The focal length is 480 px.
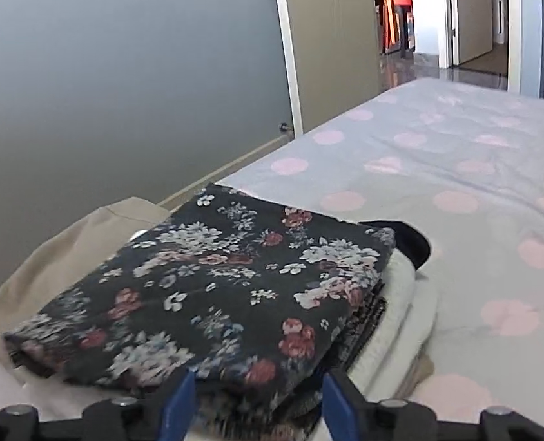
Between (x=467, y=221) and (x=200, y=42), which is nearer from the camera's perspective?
(x=467, y=221)

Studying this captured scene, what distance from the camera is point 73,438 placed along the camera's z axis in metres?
0.08

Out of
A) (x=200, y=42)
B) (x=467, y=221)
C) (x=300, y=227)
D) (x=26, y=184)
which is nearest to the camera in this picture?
(x=300, y=227)

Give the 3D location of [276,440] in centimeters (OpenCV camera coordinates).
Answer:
(0.3, 13.6, 27.9)

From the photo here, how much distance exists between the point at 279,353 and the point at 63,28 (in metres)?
1.39

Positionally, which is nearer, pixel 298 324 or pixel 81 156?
pixel 298 324

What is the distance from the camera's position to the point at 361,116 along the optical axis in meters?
1.14

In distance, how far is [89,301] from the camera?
0.36 meters

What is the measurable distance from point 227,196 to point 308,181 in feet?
1.33

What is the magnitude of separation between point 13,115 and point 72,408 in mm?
1232

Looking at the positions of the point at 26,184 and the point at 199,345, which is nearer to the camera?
the point at 199,345

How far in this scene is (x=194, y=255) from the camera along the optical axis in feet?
1.30

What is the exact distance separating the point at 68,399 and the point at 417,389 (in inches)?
13.06

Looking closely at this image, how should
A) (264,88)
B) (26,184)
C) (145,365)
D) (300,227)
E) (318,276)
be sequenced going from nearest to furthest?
(145,365) → (318,276) → (300,227) → (26,184) → (264,88)

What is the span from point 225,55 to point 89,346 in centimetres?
161.9

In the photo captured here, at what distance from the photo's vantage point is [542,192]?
2.436 feet

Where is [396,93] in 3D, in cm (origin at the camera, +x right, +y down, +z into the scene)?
(33.9, -35.1, 126.3)

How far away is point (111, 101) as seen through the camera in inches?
59.15

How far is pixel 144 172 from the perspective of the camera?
65.63 inches

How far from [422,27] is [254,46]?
206.1cm

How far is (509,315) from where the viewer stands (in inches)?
20.53

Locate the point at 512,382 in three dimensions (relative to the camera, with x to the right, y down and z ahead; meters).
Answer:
(0.253, 0.164, 0.440)

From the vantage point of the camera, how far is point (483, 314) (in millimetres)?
531
